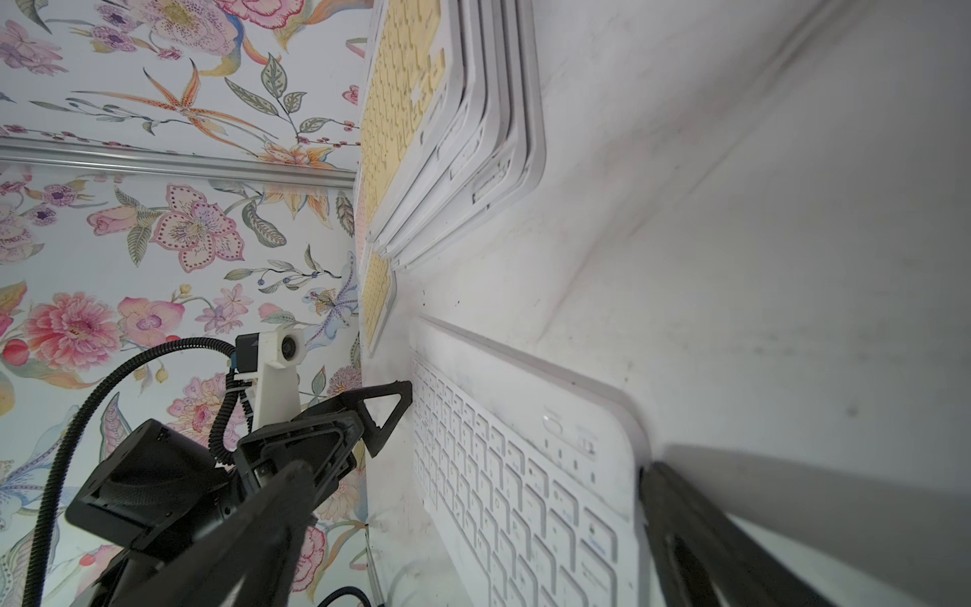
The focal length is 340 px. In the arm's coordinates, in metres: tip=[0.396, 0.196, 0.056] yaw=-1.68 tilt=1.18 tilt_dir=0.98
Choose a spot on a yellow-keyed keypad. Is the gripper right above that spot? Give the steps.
Yellow-keyed keypad: pixel (406, 79)
Going straight down, the gripper lands at: (584, 456)
Error right in the image ≈ -0.103 m
Error up in the image ≈ 0.157 m
Image right, in the arm's axes = (cos(yaw), sin(yaw)) = (cos(-1.68), sin(-1.68)) = (-0.109, -0.994)
Image up, in the arm's axes = (-sin(yaw), cos(yaw)) = (0.994, -0.109)
Move = error right × image right + error up × image up = -0.103 × (-0.109, -0.994) + 0.157 × (0.994, -0.109) = (0.167, 0.085) m
Goal = tip + move = (0.396, 0.196) + (0.167, 0.085) = (0.563, 0.281) m
Length of the move = √(0.167² + 0.085²) = 0.187 m
Lined up (within 0.02 m)? 0.187 ≥ 0.02, so no
